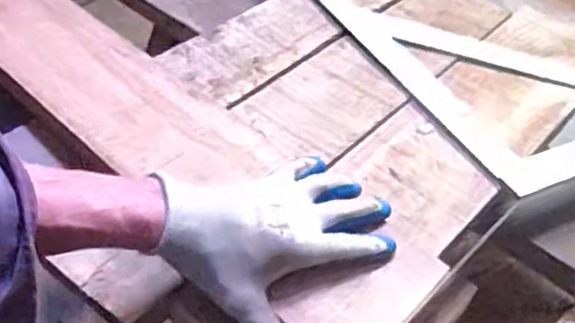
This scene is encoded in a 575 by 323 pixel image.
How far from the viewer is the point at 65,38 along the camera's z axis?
0.678 metres

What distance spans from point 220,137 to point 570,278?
374 mm

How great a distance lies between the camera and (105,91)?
24.40 inches

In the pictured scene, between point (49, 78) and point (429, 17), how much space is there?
493mm

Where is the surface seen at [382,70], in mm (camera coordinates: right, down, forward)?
(110, -106, 746)

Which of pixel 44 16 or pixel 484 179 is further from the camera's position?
pixel 44 16

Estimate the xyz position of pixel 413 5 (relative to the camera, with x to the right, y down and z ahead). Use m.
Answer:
(0.170, -0.211, 0.864)

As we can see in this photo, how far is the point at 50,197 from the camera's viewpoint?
1.289 ft

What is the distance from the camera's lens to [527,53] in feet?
2.686

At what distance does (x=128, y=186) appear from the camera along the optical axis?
43.4 cm

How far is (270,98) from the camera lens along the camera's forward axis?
2.287ft

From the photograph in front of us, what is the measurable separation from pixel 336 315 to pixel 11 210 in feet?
0.794

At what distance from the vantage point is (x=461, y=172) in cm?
64.1

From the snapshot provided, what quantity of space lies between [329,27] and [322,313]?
0.433 meters

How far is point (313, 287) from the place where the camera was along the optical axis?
1.585ft

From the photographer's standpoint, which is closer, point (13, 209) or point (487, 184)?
point (13, 209)

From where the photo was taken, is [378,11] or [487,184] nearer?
[487,184]

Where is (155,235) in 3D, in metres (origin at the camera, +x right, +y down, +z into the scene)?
(-0.089, 0.050, 0.423)

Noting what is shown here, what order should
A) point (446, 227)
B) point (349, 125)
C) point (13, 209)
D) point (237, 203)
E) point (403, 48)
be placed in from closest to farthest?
point (13, 209) < point (237, 203) < point (446, 227) < point (349, 125) < point (403, 48)

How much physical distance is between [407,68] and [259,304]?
40.2 cm

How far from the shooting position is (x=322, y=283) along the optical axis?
487 mm

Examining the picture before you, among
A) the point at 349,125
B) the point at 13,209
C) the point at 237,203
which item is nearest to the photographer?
the point at 13,209

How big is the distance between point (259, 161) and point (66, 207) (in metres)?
0.214
